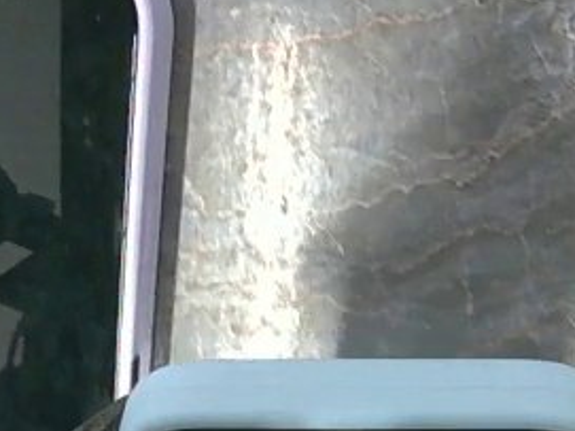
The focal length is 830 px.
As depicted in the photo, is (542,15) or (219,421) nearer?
(219,421)

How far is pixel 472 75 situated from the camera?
0.170 m

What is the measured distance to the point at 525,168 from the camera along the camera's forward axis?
0.170 metres

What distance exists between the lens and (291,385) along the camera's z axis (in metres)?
0.120

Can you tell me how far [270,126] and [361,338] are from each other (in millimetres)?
52

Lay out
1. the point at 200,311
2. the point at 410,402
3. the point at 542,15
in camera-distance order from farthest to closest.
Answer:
1. the point at 200,311
2. the point at 542,15
3. the point at 410,402

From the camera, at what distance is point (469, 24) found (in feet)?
0.550

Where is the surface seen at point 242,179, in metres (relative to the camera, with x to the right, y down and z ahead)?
(-0.009, -0.008, 0.189)

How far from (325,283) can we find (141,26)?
0.067m

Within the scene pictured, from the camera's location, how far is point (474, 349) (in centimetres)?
18.2

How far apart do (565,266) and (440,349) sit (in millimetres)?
34

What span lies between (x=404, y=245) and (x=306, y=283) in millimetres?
25

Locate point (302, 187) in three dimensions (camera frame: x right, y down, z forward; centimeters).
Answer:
(0.4, -0.6, 18.6)

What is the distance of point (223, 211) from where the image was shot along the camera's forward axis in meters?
0.192

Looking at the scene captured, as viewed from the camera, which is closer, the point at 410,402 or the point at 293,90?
the point at 410,402

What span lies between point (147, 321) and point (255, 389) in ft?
0.257

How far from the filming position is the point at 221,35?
0.183 meters

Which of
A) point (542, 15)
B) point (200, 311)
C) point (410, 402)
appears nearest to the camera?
point (410, 402)

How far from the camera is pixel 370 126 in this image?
178 millimetres

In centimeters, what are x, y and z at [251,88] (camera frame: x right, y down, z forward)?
(-0.7, -2.7, 18.4)

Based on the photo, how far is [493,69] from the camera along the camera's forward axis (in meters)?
0.168

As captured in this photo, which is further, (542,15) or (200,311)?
(200,311)
